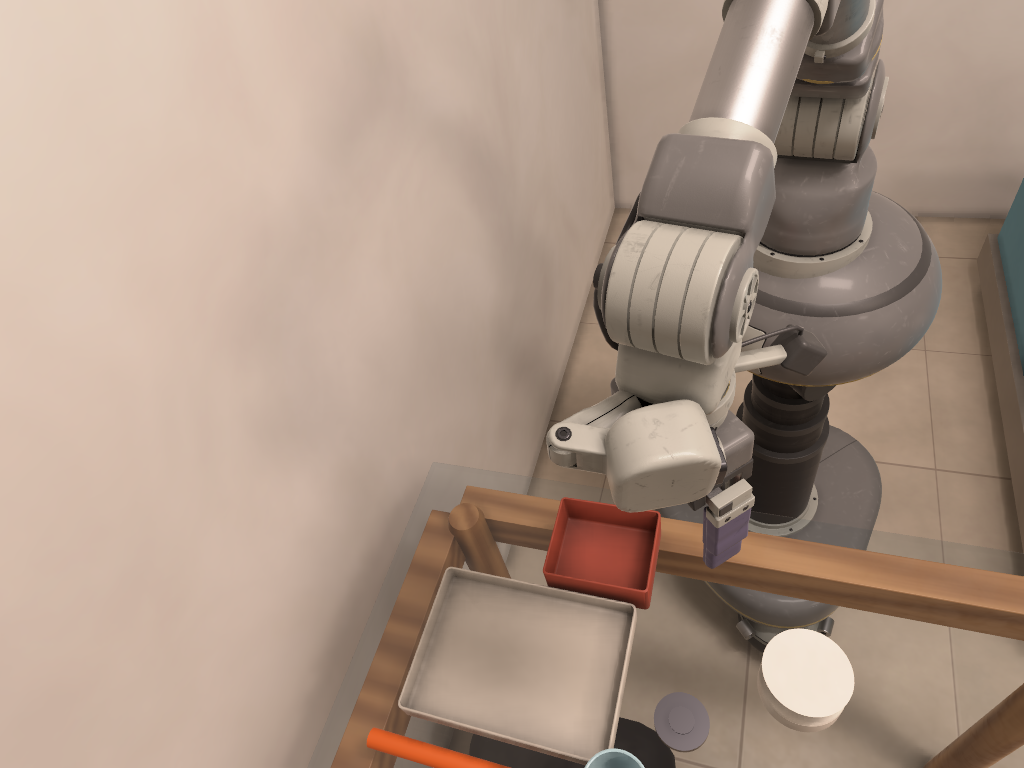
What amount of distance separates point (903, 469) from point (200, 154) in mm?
1732

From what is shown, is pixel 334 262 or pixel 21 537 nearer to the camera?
pixel 21 537

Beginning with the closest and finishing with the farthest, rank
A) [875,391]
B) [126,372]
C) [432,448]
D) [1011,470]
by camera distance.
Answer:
[126,372], [432,448], [1011,470], [875,391]

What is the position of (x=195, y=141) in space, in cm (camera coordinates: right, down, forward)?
(-30.6, -23.4, 67.6)

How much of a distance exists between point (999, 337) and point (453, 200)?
146.5 centimetres

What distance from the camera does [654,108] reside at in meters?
2.277

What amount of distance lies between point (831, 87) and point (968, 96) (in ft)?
5.556

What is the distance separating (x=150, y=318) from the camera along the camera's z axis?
2.125 feet

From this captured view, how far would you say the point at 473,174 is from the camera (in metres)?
1.326

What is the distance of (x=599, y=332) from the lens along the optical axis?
2239 millimetres

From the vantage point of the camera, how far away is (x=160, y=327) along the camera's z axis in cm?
66.0

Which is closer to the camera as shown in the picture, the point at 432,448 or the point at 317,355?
the point at 317,355

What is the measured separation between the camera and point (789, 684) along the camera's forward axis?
72.8cm

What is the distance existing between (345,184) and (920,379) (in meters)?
1.682

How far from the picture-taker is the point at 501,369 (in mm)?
1598

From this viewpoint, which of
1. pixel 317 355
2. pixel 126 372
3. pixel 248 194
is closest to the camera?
pixel 126 372

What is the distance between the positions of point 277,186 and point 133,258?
21.9cm

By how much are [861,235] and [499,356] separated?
840mm

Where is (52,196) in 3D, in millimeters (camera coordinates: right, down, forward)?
(-359, -146, 546)

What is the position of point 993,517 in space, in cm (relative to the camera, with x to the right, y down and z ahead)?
(112.8, 31.3, 163.9)

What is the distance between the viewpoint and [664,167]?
1.234ft

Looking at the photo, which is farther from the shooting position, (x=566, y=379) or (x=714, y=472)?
(x=566, y=379)

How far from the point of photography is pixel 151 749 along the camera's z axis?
0.706m
